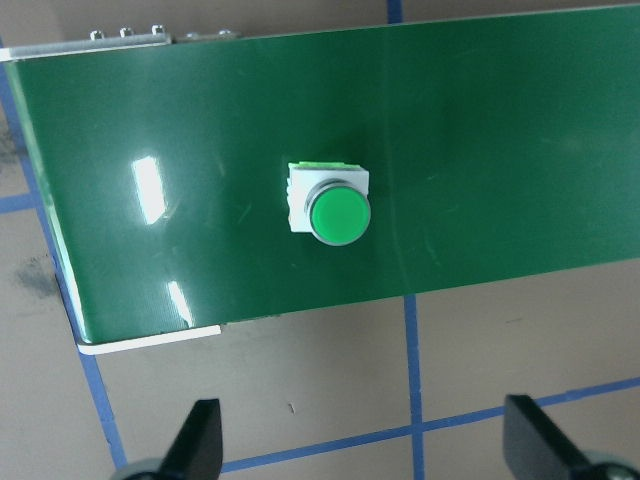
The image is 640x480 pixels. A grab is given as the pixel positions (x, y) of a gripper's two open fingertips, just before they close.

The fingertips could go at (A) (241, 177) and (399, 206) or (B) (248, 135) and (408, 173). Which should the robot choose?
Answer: A

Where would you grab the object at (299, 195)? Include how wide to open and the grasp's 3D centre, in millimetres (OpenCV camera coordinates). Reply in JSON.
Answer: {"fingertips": [[267, 198], [382, 196]], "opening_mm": 60, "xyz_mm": [0, -20, 238]}

